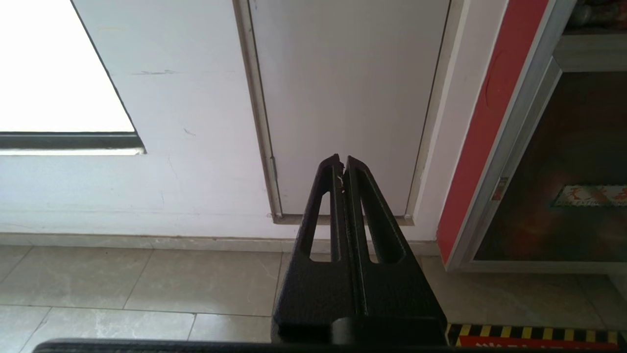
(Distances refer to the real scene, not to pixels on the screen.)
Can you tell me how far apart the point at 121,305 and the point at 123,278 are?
12.5 centimetres

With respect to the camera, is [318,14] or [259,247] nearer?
[318,14]

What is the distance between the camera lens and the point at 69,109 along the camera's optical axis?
3.648 feet

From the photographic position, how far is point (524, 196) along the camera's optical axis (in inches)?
35.71

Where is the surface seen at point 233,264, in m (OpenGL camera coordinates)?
(-0.352, -0.369, -1.377)

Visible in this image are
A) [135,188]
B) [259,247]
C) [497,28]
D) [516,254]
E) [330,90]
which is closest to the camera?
[497,28]

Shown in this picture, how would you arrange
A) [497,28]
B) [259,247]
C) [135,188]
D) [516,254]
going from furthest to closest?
[259,247]
[135,188]
[516,254]
[497,28]

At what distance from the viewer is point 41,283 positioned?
1.328 m

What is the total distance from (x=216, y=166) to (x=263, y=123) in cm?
25.1

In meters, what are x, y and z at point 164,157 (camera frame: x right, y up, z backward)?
(-0.535, 0.079, -1.134)

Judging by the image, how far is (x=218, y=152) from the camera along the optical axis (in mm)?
1101

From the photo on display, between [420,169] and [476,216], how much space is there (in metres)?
0.255

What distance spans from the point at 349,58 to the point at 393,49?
12.2 cm

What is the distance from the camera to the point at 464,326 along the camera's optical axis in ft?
3.812

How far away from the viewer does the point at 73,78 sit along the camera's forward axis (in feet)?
3.387

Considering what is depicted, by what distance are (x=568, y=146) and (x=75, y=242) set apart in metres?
1.907

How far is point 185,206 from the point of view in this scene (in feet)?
4.251

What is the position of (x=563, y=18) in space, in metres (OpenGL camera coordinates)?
(0.476, 0.307, -0.608)

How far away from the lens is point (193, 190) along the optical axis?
123.3 centimetres

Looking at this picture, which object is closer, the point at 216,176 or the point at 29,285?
the point at 216,176

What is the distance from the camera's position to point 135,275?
1.350 metres

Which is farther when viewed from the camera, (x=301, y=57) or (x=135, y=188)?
(x=135, y=188)

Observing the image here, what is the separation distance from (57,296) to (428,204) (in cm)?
152.1
